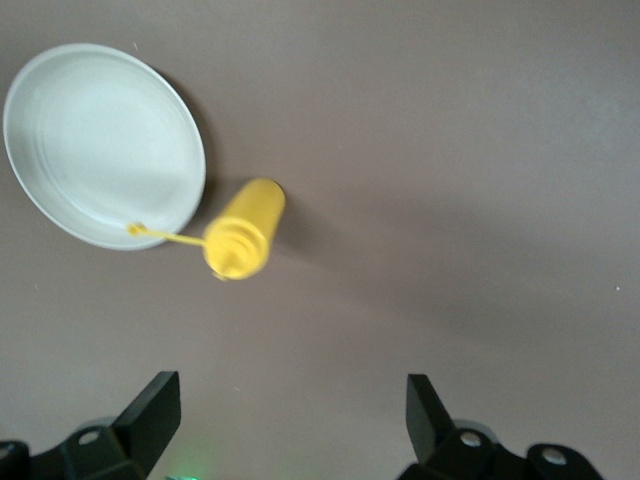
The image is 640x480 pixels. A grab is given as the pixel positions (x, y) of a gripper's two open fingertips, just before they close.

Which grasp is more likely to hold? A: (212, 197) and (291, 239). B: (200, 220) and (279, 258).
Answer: B

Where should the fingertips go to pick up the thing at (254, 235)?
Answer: [[202, 214], [279, 259]]

